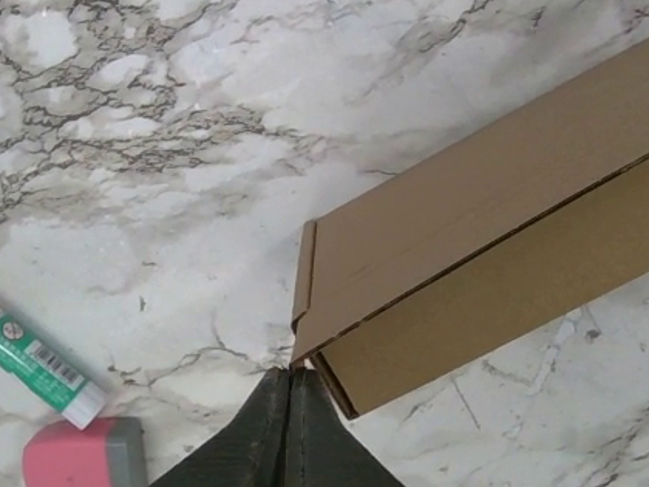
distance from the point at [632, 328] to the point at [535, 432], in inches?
Just about 2.6 inches.
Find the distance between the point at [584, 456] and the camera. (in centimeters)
About 31.8 centimeters from the camera.
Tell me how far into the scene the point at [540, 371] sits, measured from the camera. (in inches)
Roughly 12.1 inches.
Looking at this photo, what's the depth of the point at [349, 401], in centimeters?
Roughly 16.6 centimeters from the viewpoint.
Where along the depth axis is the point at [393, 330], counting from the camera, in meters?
The point at [393, 330] sits about 0.166 meters away.
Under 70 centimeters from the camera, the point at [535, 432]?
yes
